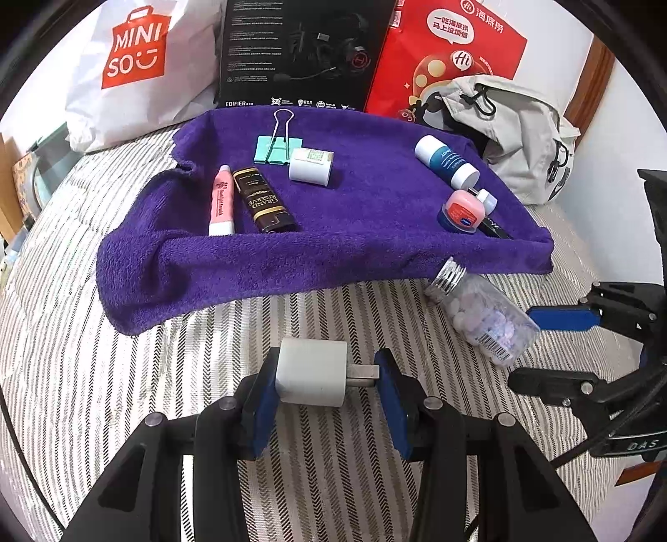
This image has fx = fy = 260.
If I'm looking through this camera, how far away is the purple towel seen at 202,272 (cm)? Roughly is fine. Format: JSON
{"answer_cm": 12}

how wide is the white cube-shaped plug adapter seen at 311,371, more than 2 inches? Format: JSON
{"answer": false}

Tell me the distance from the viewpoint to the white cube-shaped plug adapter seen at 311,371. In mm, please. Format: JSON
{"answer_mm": 98}

